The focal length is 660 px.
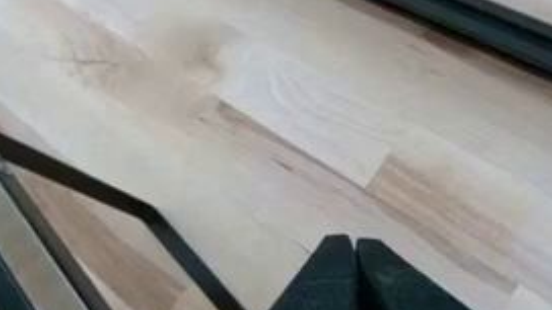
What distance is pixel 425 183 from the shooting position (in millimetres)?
339

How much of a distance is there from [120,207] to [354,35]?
6.65 inches

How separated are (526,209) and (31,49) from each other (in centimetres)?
37.1

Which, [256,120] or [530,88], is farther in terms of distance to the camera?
[256,120]

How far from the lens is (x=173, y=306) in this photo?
1.233ft

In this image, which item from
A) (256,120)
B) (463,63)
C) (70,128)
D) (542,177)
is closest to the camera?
(542,177)

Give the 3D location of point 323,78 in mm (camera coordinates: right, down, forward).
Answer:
(28, -45, 386)

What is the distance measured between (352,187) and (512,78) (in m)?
0.102

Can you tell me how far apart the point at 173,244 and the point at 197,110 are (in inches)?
3.38

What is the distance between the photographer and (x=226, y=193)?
1.269 ft

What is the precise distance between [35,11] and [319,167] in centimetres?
28.0

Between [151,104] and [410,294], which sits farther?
[151,104]

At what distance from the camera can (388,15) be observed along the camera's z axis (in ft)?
1.256

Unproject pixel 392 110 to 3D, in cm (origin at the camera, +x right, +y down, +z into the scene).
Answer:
(6.5, -2.5, 36.1)

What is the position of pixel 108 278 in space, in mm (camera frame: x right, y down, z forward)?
(-101, 75, 400)

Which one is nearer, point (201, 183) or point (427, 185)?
point (427, 185)

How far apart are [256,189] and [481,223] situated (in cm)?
12.7

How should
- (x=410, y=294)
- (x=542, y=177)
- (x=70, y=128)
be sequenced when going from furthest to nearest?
(x=70, y=128), (x=542, y=177), (x=410, y=294)

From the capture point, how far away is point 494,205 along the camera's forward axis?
1.053ft

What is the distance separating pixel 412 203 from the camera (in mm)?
338

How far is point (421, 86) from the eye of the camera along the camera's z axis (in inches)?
14.13

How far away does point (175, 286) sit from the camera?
380 mm

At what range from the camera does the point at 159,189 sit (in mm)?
407
